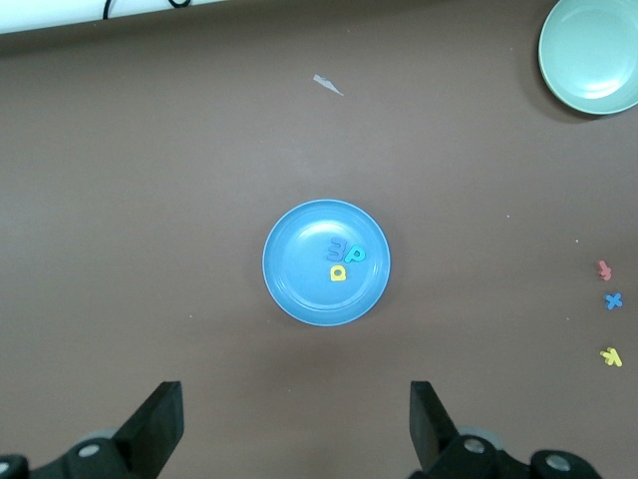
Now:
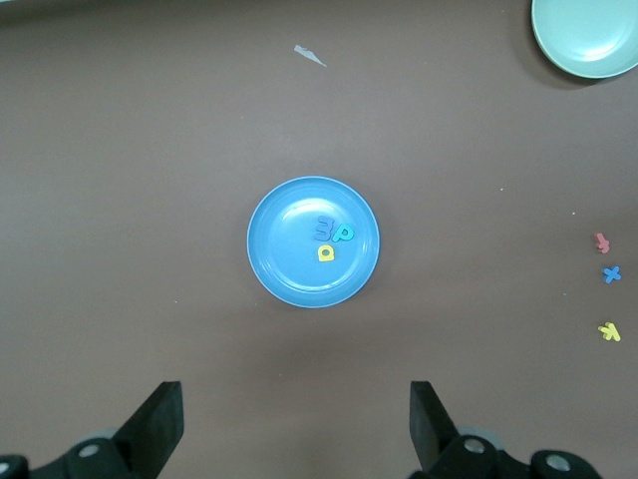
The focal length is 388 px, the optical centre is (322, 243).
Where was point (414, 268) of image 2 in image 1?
[422, 290]
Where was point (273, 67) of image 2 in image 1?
[293, 94]
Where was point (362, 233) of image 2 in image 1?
[373, 254]
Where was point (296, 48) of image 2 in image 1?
[315, 77]
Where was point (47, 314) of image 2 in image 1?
[65, 325]
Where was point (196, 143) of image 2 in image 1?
[217, 164]
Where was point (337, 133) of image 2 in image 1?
[352, 158]
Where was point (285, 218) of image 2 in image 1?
[299, 238]
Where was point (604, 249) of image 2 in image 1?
[606, 277]
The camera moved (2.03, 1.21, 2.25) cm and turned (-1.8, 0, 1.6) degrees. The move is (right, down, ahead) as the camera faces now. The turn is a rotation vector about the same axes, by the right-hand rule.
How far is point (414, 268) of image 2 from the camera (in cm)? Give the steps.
In image 1: (422, 290)
Lens distortion: small
Corrected for the turn = (422, 290) rotated by (1.8, 0, -1.6) degrees = (423, 275)
Parallax in x = 423 − 414 = 9 px, too small to triangulate
Estimated depth ≈ 60.7 cm
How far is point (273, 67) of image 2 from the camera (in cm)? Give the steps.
In image 1: (293, 94)
Lens distortion: small
Corrected for the turn = (293, 94) rotated by (1.8, 0, -1.6) degrees = (288, 81)
Parallax in x = 288 − 273 = 15 px
Pixels from centre = 288 − 322 = -34 px
Depth = (focal length × move right − pixels from centre × move ahead) ÷ parallax = (388 × 2.03 − (-34) × 2.25) ÷ 15 = (787.64 − (-76.5)) ÷ 15 = 864.14 ÷ 15 = 57.6 cm
